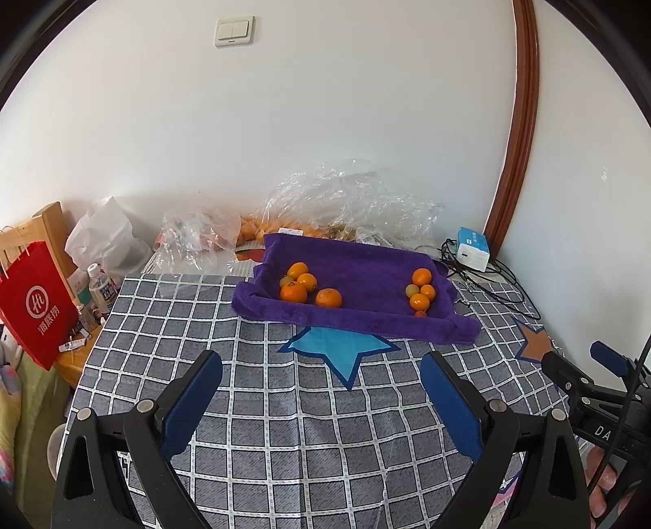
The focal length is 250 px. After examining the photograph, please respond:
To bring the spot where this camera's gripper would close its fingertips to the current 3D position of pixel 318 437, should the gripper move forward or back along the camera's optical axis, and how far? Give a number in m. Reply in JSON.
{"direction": "forward", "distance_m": 0.106}

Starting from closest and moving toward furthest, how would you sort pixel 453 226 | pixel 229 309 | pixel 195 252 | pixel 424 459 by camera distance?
pixel 424 459, pixel 229 309, pixel 195 252, pixel 453 226

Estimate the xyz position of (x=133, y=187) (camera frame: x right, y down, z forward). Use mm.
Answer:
(-522, -263, 514)

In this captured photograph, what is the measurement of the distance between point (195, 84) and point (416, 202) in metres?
0.606

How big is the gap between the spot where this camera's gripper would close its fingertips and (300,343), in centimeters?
22.6

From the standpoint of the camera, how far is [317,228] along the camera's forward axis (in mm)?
556

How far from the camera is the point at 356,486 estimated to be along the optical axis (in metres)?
0.194

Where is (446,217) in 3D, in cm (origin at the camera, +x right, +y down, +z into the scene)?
(37.2, -19.2, 65.8)

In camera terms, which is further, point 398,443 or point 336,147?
point 336,147

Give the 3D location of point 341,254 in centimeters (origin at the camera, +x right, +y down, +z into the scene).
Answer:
(4.4, -5.8, 51.9)

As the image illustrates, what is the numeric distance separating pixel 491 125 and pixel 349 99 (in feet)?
1.403

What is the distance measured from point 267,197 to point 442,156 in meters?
0.470

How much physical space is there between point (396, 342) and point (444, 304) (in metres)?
0.120

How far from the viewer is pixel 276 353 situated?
33.1 centimetres

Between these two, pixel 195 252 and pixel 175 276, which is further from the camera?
pixel 195 252

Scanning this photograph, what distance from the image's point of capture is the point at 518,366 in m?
0.315

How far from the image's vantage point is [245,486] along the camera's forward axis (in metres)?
0.185

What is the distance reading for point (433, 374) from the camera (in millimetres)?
99

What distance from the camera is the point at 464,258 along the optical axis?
0.567 meters

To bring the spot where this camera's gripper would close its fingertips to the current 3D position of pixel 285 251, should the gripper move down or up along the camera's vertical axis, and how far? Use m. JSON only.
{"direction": "up", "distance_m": 0.096}

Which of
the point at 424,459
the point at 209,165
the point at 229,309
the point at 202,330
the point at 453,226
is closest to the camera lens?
the point at 424,459

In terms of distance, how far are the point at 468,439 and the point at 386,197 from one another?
566 millimetres

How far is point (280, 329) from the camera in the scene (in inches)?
14.24

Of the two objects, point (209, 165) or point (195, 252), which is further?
point (209, 165)

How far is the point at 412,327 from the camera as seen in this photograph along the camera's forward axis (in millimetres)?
360

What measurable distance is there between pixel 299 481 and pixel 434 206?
569mm

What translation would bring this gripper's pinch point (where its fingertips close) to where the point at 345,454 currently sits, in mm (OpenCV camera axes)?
(26, 151, 93)
